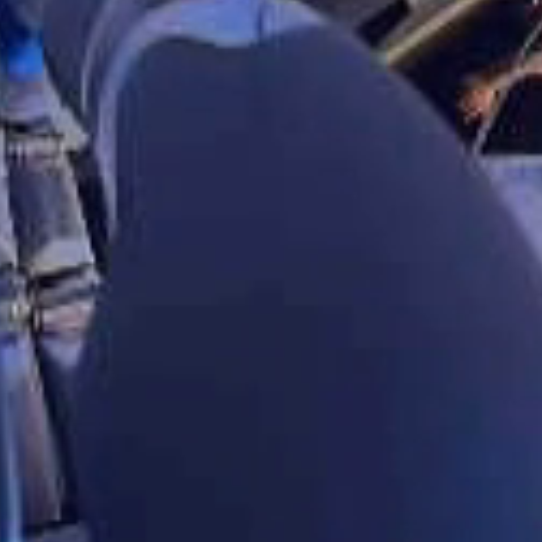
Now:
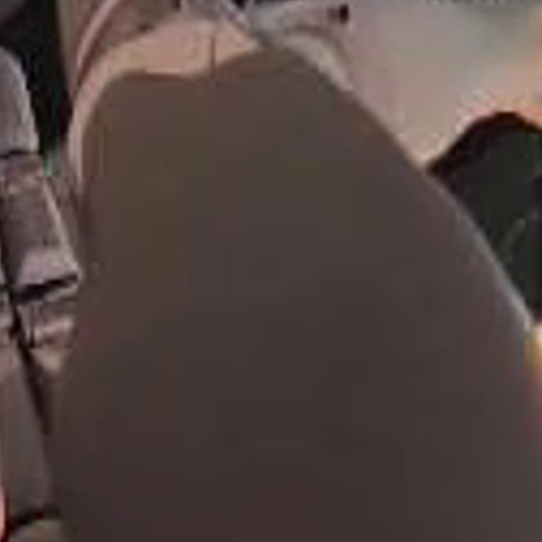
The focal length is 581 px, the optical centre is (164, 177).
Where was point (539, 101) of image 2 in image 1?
out of view
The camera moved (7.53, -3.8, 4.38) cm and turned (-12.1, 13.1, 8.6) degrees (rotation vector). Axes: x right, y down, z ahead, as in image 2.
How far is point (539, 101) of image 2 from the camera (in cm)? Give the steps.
In image 1: out of view, so can't triangulate
Depth ≈ 41.5 cm
